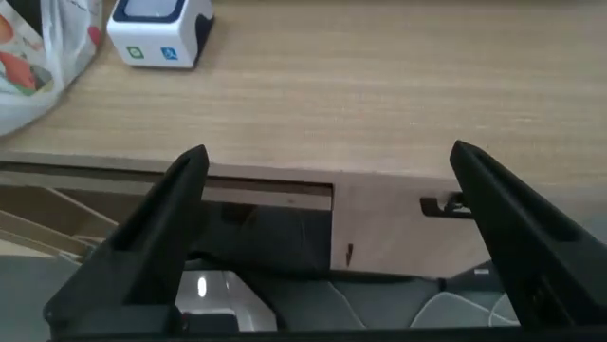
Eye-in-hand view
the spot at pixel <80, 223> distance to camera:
93.8 centimeters
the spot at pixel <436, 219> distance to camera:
48.8 centimeters
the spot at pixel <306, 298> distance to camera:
97.9 centimeters
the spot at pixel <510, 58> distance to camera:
39.1 centimeters
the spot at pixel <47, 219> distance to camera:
84.0 centimeters
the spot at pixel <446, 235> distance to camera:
55.6 centimeters
